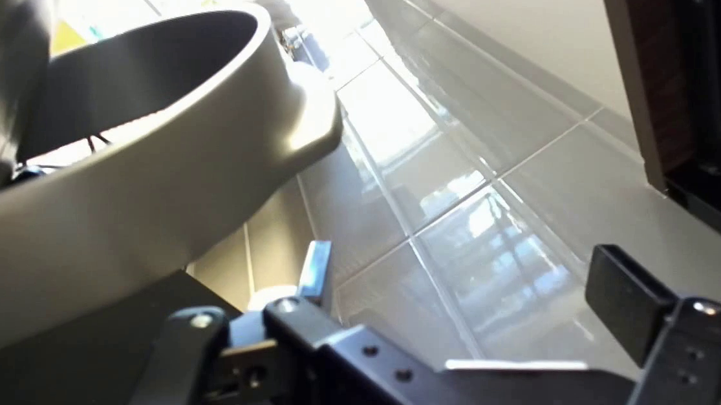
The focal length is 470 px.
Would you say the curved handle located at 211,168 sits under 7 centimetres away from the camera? No
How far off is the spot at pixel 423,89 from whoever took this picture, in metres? Approx. 0.684 metres
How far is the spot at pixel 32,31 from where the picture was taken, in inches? Approx. 5.4 inches
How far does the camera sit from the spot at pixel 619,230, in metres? Approx. 0.378 metres
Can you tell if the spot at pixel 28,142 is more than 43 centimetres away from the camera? No
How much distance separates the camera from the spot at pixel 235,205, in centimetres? Approx. 11.3 centimetres
